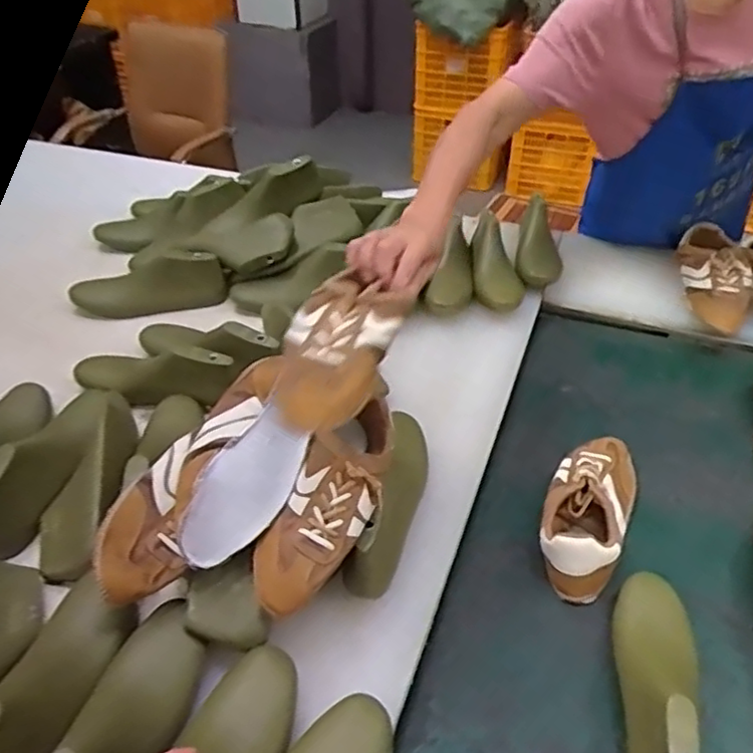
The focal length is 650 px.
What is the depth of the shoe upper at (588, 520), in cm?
82.2
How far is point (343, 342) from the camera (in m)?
0.597
